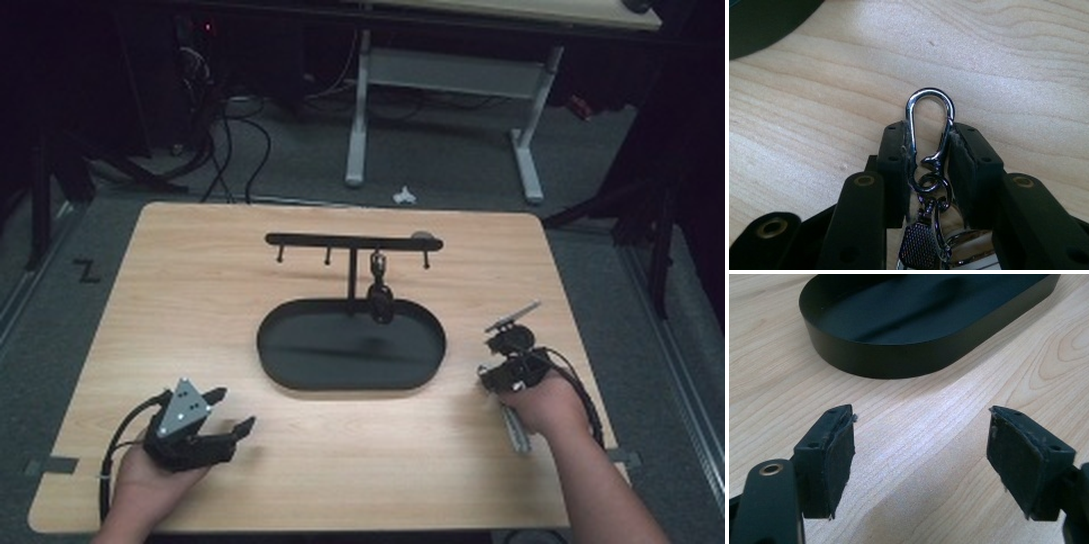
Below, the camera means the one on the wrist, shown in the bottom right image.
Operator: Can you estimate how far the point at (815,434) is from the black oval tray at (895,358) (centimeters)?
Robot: Roughly 10.1cm in a straight line.
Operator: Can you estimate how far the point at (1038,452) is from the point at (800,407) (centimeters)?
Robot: Roughly 14.5cm in a straight line.
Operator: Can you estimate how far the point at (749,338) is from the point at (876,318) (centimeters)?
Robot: Roughly 11.6cm in a straight line.
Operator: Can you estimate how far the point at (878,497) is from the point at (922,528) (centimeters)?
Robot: Roughly 2.7cm in a straight line.
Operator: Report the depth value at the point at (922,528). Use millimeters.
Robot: About 118mm.
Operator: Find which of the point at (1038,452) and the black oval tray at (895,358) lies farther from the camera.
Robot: The black oval tray at (895,358), by depth.
